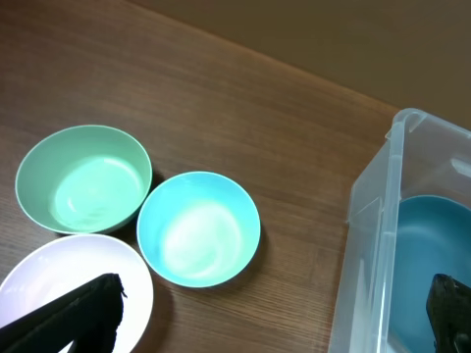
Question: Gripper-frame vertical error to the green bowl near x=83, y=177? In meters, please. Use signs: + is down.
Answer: 0.084

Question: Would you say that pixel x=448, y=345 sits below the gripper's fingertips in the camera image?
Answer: yes

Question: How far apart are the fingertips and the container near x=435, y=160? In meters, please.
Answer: 0.345

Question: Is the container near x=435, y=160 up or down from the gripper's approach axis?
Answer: down

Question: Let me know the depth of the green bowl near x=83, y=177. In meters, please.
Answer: 0.355

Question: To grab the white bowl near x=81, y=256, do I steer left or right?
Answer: left

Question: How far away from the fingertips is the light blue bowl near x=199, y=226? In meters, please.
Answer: 0.281

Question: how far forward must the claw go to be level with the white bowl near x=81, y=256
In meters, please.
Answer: 0.165

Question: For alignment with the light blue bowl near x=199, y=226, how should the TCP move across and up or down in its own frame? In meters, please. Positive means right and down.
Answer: [-0.089, 0.137]

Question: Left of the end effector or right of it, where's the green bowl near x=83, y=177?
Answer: left

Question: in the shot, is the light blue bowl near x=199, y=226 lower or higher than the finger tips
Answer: higher

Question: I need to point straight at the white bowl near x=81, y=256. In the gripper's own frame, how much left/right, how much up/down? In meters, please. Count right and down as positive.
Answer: [-0.185, 0.127]

